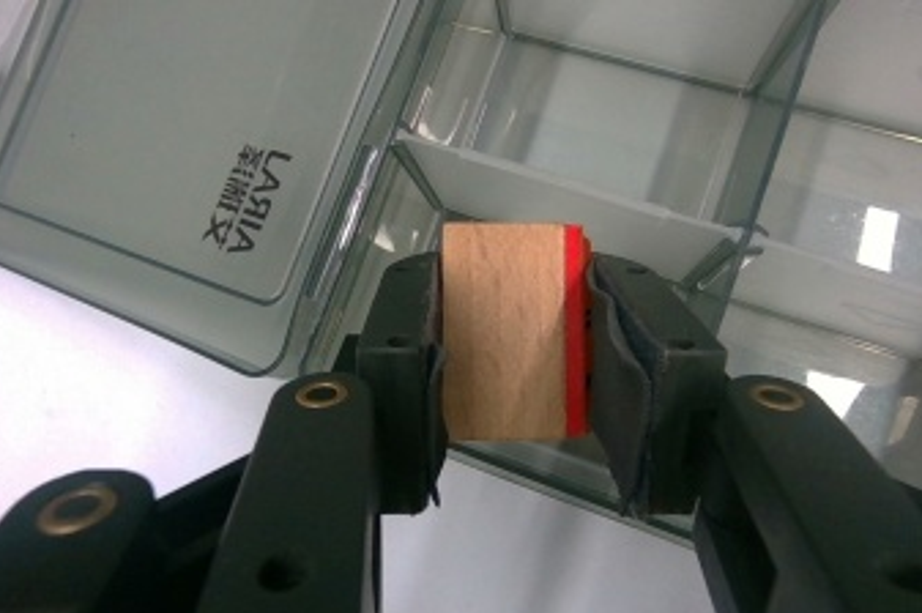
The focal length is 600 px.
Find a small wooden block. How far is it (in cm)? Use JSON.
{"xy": [510, 264], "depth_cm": 9.0}
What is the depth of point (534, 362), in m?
0.090
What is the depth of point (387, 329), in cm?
7.4
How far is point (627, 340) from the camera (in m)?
0.077
